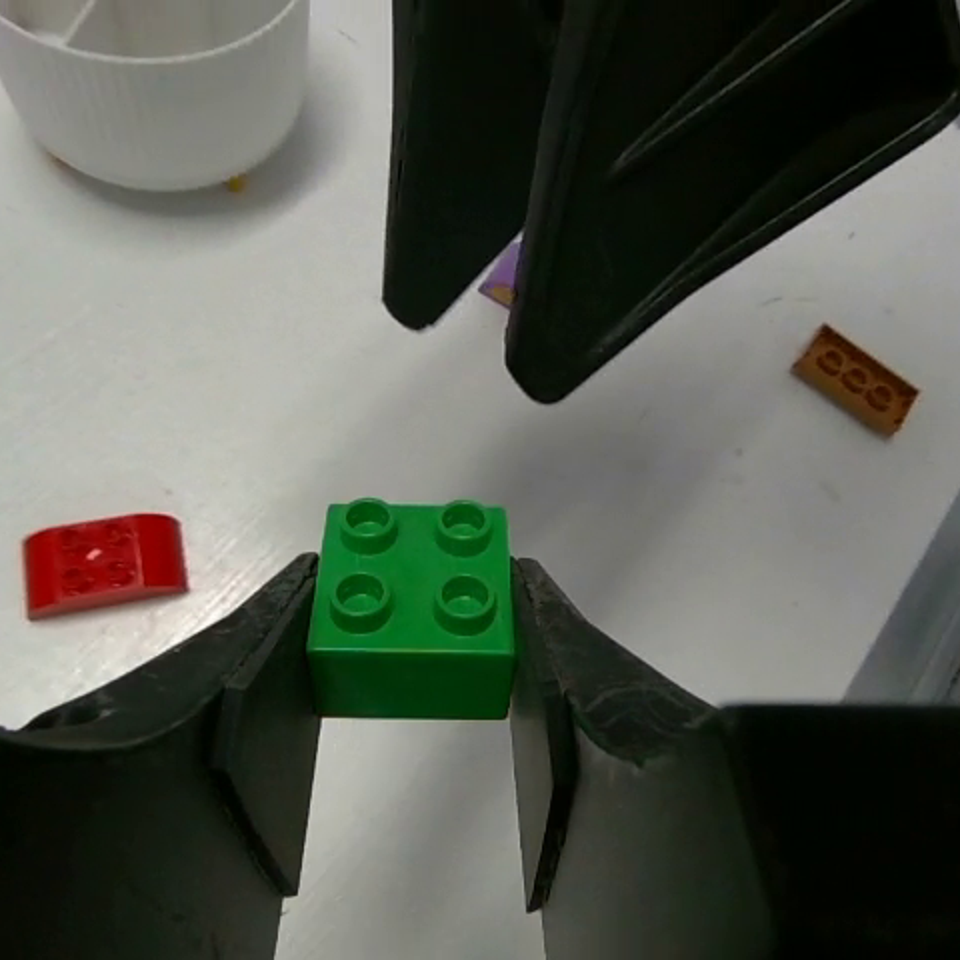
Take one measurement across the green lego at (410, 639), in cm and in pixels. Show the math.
Physical span ≈ 3.5 cm
Opposite edges: (409, 716), (414, 504)
Apparent span = sqrt((414 - 409)^2 + (716 - 504)^2) = 212 px
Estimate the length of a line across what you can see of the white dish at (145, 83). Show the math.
Physical span ≈ 13.0 cm
Opposite edges: (11, 96), (303, 96)
Apparent span = 303 - 11 = 292 px
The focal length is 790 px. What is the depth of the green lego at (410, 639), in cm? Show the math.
Depth = focal length * physical span / apparent span = 790 * 3.5 / 212 = 13.0 cm
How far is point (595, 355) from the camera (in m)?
0.128
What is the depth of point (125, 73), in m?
0.311
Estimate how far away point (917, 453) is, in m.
0.423
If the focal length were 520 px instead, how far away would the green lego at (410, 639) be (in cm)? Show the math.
Depth = focal length * physical span / apparent span = 520 * 3.5 / 212 = 8.6 cm
